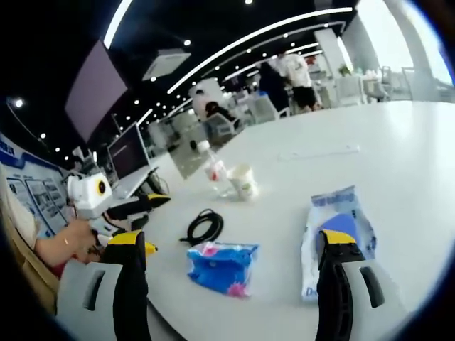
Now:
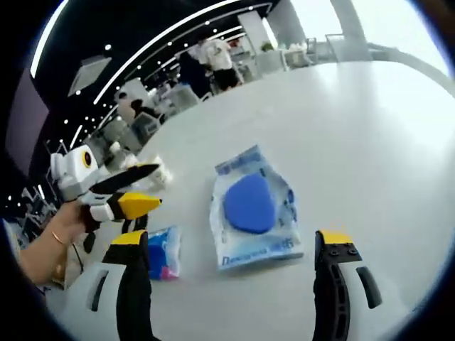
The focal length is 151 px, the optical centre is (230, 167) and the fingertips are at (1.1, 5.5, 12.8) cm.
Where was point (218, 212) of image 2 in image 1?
[310, 243]
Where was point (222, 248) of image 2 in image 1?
[310, 279]
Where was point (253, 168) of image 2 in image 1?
[346, 208]
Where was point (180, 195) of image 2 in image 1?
[265, 212]
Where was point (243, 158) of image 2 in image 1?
[340, 195]
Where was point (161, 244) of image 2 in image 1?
[241, 260]
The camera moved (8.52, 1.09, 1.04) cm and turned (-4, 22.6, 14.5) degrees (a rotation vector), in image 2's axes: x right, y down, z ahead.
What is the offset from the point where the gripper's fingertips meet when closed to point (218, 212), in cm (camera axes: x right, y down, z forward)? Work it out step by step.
Same point in image 1: (310, 243)
Lens distortion: too large to triangulate
Depth by eye ≈ 23.3 cm
Right of the camera = (x − centre x) × depth / focal length = (218 − 230) × 23.3 / 151 = -1.9 cm
Down from the camera = (y − centre y) × depth / focal length = (212 − 167) × 23.3 / 151 = 6.9 cm
From the fingertips = (right, down, depth) − fingertips = (-1.9, 6.9, 23.3) − (1.1, 5.5, 12.8) = (-3.0, 1.4, 10.5) cm
Between the fingers? no
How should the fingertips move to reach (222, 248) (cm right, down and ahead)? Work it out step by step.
Same point in image 1: (310, 279)
Lens distortion: too large to triangulate
Depth by eye ≈ 17.9 cm
Right of the camera ≈ -1.0 cm
Down from the camera ≈ 10.6 cm
From the fingertips = (right, down, depth) − fingertips = (-1.0, 10.6, 17.9) − (1.1, 5.5, 12.8) = (-2.1, 5.1, 5.1) cm
Between the fingers? no
